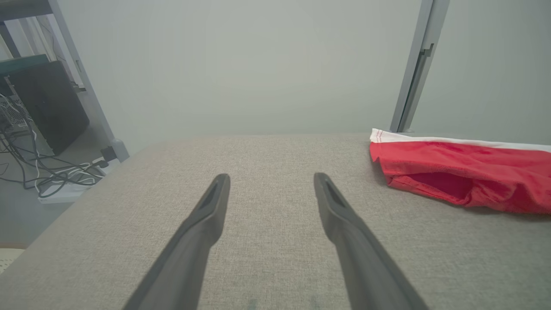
depth of the point at (258, 118)
(1) 1011 mm (2) 674 mm (3) 1516 mm (4) 2274 mm
Answer: (2) 674 mm
Straight-line distance, the point at (497, 289) to the point at (265, 221)?
(1) 203 mm (2) 445 mm (3) 92 mm (4) 42 mm
Answer: (1) 203 mm
Camera-to-point at (405, 75) range?
(1) 608 mm (2) 2404 mm (3) 1209 mm
Answer: (1) 608 mm
What depth would a depth sensor at the camera report for the point at (168, 131)?
(1) 1419 mm (2) 699 mm (3) 170 mm (4) 344 mm
Answer: (2) 699 mm
Is it the case that the point at (497, 289) is closer to the camera than the point at (493, 183)?
(1) Yes (2) No
Answer: (1) Yes
Where along the depth axis is the point at (265, 221), counting from the camera?
(1) 705 mm (2) 399 mm (3) 226 mm
Answer: (3) 226 mm
Kindly provide the distance between the point at (168, 131) and the point at (467, 274).
(1) 1318 mm (2) 766 mm
Answer: (2) 766 mm
